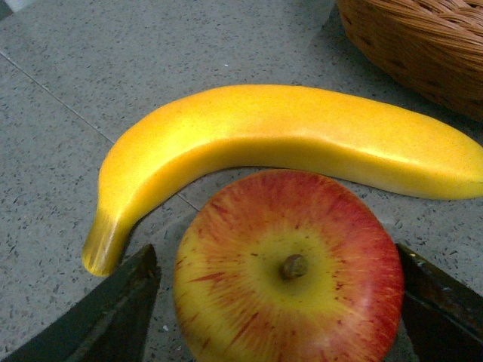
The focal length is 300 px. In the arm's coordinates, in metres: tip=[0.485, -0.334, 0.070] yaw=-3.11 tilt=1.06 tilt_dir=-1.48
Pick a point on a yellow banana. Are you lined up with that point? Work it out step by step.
Yellow banana: pixel (374, 143)
Going straight down, the gripper lands at: (267, 248)
Error right in the image ≈ 0.049 m
Error up in the image ≈ 0.050 m
Image right, in the arm's axes = (cos(yaw), sin(yaw)) = (cos(-3.11), sin(-3.11)) = (-1.000, -0.032)
Image up, in the arm's axes = (-sin(yaw), cos(yaw)) = (0.032, -1.000)
Move = error right × image right + error up × image up = 0.049 × (-1.000, -0.032) + 0.050 × (0.032, -1.000) = (-0.047, -0.052) m
Goal = tip + move = (0.485, -0.334) + (-0.047, -0.052) = (0.438, -0.386) m
Length of the move = √((-0.047)² + (-0.052)²) = 0.070 m
Lined up (within 0.02 m)? 0.070 ≥ 0.02, so no
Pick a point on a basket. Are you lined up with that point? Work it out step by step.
Basket: pixel (425, 41)
Going straight down, the gripper lands at: (267, 248)
Error right in the image ≈ 0.070 m
Error up in the image ≈ 0.086 m
Image right, in the arm's axes = (cos(yaw), sin(yaw)) = (cos(-3.11), sin(-3.11)) = (-1.000, -0.032)
Image up, in the arm's axes = (-sin(yaw), cos(yaw)) = (0.032, -1.000)
Move = error right × image right + error up × image up = 0.070 × (-1.000, -0.032) + 0.086 × (0.032, -1.000) = (-0.067, -0.088) m
Goal = tip + move = (0.485, -0.334) + (-0.067, -0.088) = (0.418, -0.422) m
Length of the move = √((-0.067)² + (-0.088)²) = 0.111 m
Lined up (within 0.02 m)? 0.111 ≥ 0.02, so no
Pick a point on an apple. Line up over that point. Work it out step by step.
Apple: pixel (289, 271)
Going straight down, the gripper lands at: (267, 248)
Error right in the image ≈ 0.006 m
Error up in the image ≈ -0.013 m
Image right, in the arm's axes = (cos(yaw), sin(yaw)) = (cos(-3.11), sin(-3.11)) = (-1.000, -0.032)
Image up, in the arm's axes = (-sin(yaw), cos(yaw)) = (0.032, -1.000)
Move = error right × image right + error up × image up = 0.006 × (-1.000, -0.032) + (-0.013) × (0.032, -1.000) = (-0.006, 0.013) m
Goal = tip + move = (0.485, -0.334) + (-0.006, 0.013) = (0.479, -0.321) m
Length of the move = √((-0.006)² + 0.013²) = 0.014 m
Lined up to begin with (within 0.02 m)? 0.014 < 0.02, so yes
